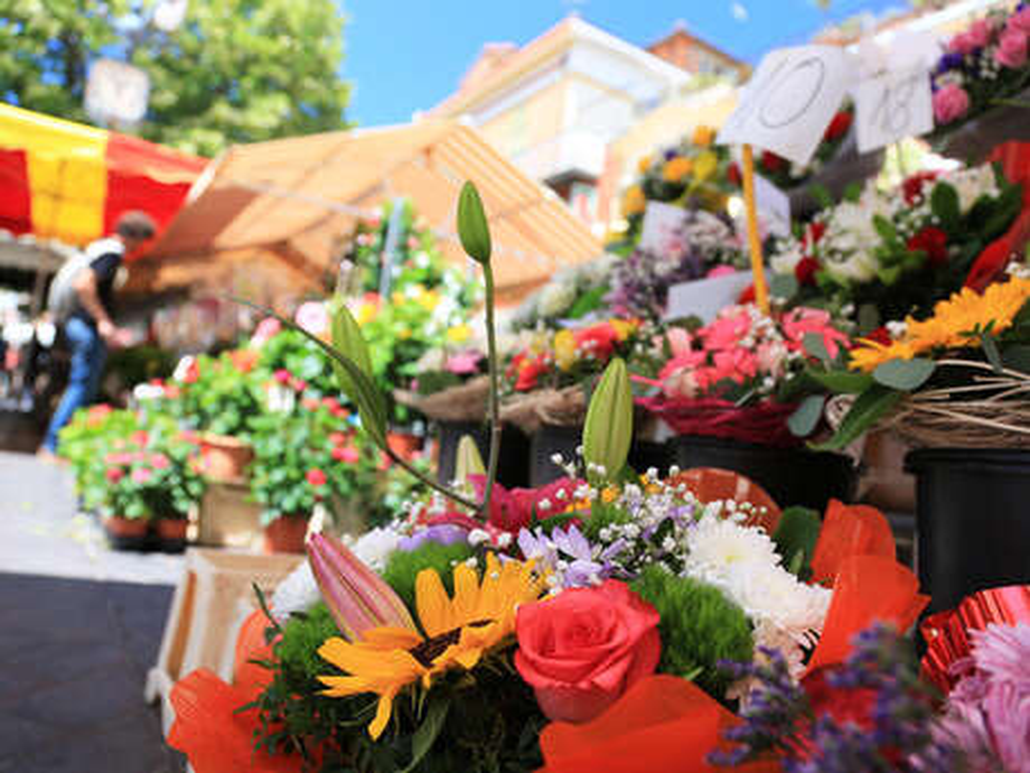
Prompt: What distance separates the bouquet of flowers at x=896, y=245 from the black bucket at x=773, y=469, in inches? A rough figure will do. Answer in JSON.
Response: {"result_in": 11}

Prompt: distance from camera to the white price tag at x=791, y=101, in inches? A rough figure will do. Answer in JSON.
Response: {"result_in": 47}

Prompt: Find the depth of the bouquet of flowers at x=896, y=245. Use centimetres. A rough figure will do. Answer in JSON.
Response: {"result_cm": 121}

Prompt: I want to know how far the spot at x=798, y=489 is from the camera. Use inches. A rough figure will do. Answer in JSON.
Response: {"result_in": 45}

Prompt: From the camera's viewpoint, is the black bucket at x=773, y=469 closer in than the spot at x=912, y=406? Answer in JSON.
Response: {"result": false}

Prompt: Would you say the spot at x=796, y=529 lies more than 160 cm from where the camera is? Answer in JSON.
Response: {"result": false}

